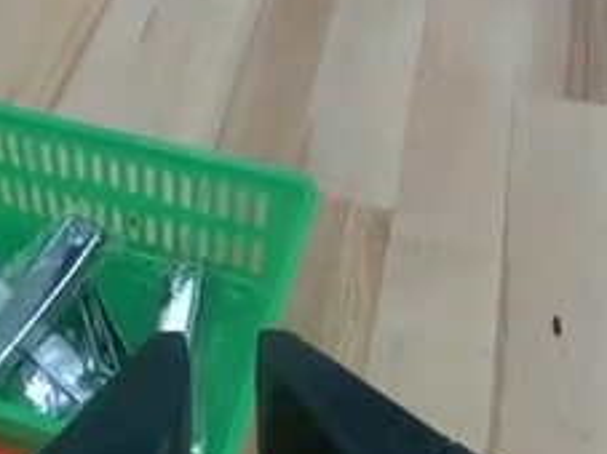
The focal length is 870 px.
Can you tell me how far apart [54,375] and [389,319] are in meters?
0.126

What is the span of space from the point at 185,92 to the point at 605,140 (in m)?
0.183

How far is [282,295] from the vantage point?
27.4 centimetres

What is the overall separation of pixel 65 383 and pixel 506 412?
0.504 feet

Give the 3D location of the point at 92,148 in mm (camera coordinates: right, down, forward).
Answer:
(-77, -29, 307)

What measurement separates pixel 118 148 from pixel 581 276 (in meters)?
0.183

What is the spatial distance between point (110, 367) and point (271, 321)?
7.0 cm

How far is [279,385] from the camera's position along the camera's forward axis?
92mm

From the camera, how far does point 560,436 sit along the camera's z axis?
0.314 m

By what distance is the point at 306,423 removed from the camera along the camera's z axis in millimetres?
83

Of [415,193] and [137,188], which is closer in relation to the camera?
[137,188]

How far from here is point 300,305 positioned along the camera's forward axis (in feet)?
1.101

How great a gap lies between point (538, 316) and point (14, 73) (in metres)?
0.255

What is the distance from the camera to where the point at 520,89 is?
16.19 inches

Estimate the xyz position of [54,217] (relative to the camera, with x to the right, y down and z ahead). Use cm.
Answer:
(-9.9, -0.4, 33.6)

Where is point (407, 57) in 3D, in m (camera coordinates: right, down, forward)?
(0.047, -0.080, 0.420)

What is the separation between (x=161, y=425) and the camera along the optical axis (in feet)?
0.250

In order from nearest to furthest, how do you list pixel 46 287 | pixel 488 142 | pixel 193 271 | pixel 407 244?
pixel 46 287 < pixel 193 271 < pixel 407 244 < pixel 488 142

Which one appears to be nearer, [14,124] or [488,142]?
[14,124]

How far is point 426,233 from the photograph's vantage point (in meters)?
0.359

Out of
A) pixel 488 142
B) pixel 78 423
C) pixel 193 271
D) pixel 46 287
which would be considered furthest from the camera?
pixel 488 142

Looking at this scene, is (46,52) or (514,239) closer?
(514,239)

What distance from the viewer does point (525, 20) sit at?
43.9cm
